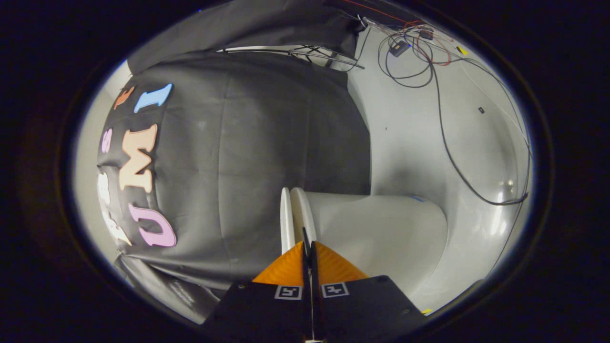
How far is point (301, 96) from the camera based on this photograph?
1.574 feet

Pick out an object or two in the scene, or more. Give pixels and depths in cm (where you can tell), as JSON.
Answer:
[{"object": "toilet lid", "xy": [286, 216]}, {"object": "floor", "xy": [405, 118], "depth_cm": 32.1}, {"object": "toilet bowl", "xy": [381, 233]}, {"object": "black cloth wall", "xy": [248, 157], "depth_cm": 47.5}]

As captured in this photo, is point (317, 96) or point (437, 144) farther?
point (317, 96)

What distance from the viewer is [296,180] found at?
513mm

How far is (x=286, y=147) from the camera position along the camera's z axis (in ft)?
1.626

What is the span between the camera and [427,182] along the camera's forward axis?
258 millimetres

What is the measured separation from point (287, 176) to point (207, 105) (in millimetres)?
440

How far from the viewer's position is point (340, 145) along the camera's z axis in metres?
0.526

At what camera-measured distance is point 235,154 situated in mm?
466

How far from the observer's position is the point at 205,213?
47.3 cm

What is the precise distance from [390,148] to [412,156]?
0.101 m

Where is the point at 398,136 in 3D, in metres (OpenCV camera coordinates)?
(0.246, -0.124, 0.361)

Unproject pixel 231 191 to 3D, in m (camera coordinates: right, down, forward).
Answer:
(-0.267, 0.066, 0.479)

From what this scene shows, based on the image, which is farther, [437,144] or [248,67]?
[248,67]

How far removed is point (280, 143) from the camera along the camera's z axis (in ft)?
1.606

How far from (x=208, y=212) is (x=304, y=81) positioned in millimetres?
679

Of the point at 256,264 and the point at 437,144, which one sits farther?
the point at 256,264

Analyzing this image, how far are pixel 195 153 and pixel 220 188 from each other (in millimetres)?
180
